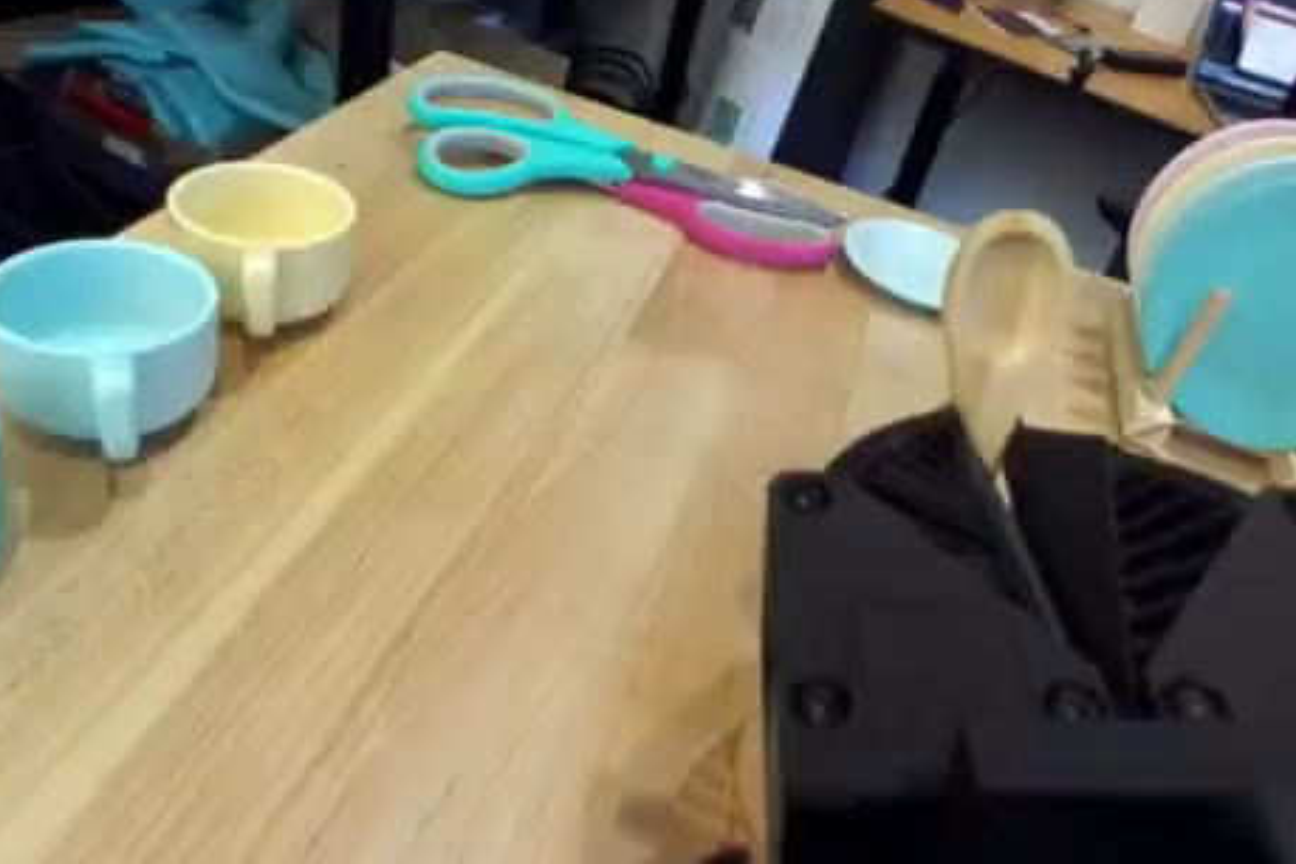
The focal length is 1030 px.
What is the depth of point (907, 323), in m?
0.464
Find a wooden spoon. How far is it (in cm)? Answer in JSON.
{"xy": [1012, 269], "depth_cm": 19.3}
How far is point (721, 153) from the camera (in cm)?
56.1
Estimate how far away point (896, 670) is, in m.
0.127
